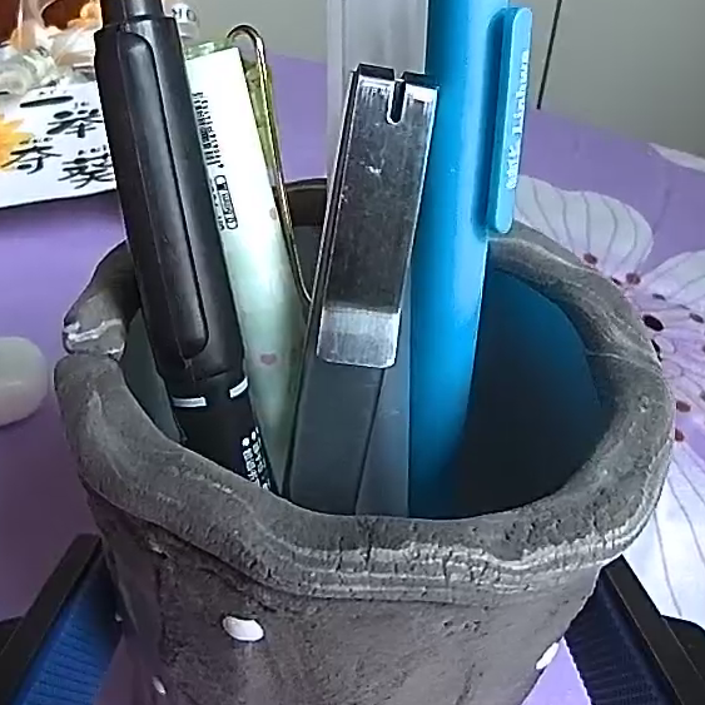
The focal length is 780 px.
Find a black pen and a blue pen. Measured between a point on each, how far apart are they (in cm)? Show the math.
Black pen: at (139, 60), depth ≈ 7.8 cm
Blue pen: at (480, 38), depth ≈ 8.6 cm
Offset across the image ≈ 3.9 cm
Depth offset = 8.6 − 7.8 = 0.8 cm
Distance = √(offset across the image² + depth offset²) = √(3.9² + 0.8²) = 4.0 cm
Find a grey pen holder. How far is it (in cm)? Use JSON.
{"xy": [327, 670], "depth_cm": 7.4}
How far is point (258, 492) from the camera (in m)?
0.070
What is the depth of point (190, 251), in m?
0.086
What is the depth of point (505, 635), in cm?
7.4
